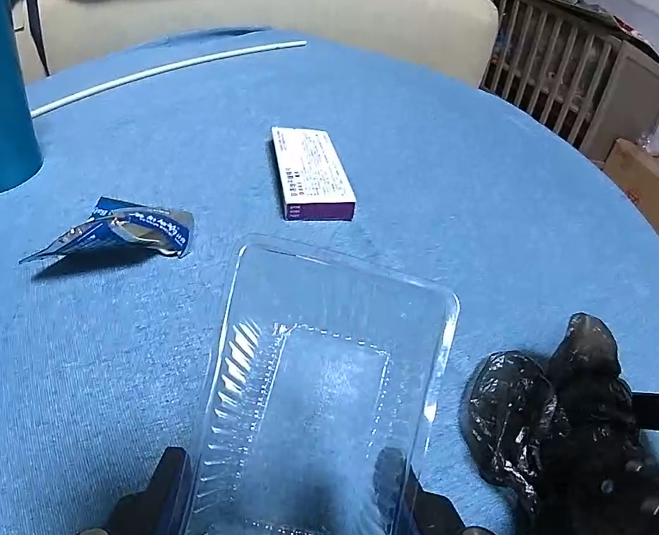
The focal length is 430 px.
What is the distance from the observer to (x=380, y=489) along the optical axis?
4.03 inches

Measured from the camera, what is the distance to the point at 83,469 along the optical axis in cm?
14.0

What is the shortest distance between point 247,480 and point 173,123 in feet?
1.161

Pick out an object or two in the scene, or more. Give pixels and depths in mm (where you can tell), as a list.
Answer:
- torn blue wrapper [120,233]: 197 mm
- white-and-purple box [312,173]: 292 mm
- clear plastic tray [322,421]

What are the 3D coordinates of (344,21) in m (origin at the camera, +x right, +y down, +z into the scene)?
(0.040, -0.461, 0.703)

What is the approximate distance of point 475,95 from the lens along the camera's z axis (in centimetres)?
60.2

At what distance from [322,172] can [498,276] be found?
0.454 feet

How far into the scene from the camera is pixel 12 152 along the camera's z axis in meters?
0.265

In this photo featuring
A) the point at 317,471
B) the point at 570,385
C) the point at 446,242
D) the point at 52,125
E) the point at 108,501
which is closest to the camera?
the point at 317,471

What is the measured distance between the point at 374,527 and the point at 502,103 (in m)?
0.668

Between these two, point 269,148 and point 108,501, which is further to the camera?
point 269,148

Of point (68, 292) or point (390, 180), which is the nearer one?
point (68, 292)

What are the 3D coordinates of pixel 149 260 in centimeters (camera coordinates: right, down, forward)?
(-10.4, -0.6, 23.4)

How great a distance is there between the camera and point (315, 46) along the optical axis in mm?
658

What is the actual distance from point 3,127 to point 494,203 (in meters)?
0.401

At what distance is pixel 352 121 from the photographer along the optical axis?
42.0 centimetres

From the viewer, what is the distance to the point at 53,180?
28.7 centimetres

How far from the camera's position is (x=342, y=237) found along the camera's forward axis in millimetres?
274
